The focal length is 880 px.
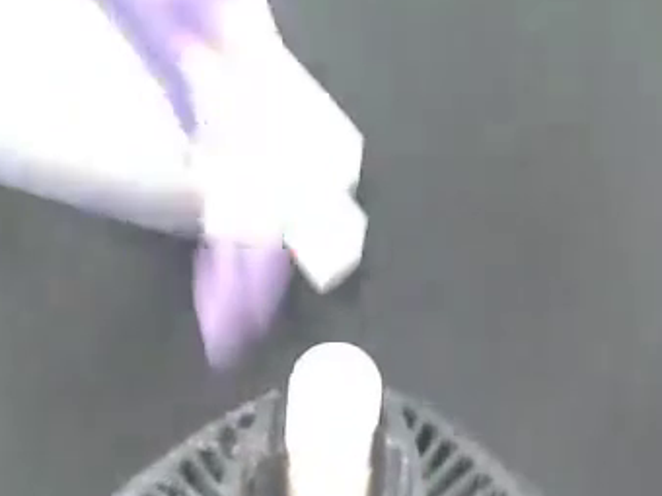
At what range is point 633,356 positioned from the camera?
0.291 meters

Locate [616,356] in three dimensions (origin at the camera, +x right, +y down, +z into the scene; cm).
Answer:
(9.6, 3.7, 29.1)

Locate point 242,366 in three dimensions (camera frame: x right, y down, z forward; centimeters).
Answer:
(-2.9, 3.9, 28.9)

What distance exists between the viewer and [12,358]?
0.288 m

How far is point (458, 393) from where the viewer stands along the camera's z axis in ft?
0.940

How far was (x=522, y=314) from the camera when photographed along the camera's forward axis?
296mm

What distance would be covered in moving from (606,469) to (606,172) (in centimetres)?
10.5

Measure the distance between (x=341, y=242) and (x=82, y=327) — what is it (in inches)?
3.54

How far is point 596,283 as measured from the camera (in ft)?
0.982

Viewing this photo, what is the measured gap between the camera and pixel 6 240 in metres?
0.301

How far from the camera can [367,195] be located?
12.28 inches

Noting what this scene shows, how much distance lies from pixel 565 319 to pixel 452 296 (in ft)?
0.128

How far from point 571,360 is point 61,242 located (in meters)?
0.175

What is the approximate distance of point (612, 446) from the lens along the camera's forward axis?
11.05 inches

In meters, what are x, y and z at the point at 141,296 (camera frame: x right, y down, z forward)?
(-0.063, 0.016, 0.295)

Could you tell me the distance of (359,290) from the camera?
299 mm

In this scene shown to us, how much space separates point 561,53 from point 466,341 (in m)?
0.116

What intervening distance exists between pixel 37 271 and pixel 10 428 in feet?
0.170
